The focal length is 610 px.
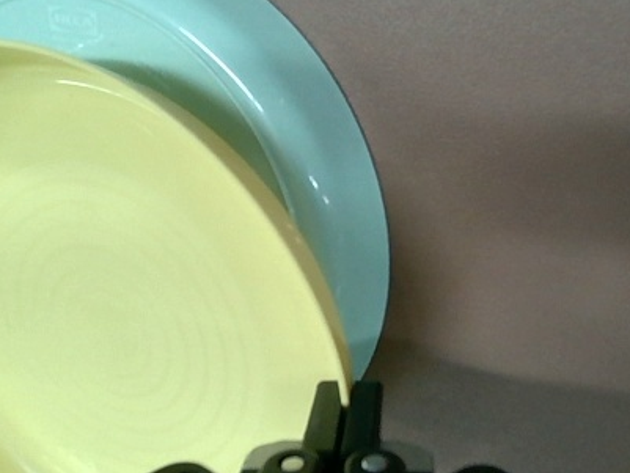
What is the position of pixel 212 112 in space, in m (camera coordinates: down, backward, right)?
(-0.035, -0.176, -0.028)

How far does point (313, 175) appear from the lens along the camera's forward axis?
0.172 meters

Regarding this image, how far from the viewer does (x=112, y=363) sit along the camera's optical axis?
0.209m

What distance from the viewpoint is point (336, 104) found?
16.9cm

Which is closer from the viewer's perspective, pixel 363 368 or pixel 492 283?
pixel 492 283

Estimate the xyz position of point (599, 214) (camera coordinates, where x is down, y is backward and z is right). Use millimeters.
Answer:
(-5, -147, 72)

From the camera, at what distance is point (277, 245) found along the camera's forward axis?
154 millimetres

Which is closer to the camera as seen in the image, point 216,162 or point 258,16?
point 216,162

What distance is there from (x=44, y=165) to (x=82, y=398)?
8.3cm

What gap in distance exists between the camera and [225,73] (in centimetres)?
17.0

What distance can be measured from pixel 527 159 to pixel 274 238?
67 mm

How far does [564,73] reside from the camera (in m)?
0.140

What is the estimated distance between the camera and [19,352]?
0.227m

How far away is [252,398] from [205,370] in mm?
17

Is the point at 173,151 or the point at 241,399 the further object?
the point at 241,399

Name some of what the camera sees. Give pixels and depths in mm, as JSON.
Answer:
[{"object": "green plate", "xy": [263, 74], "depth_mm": 169}]

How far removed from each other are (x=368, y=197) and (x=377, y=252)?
16 mm

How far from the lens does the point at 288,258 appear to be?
14.5cm
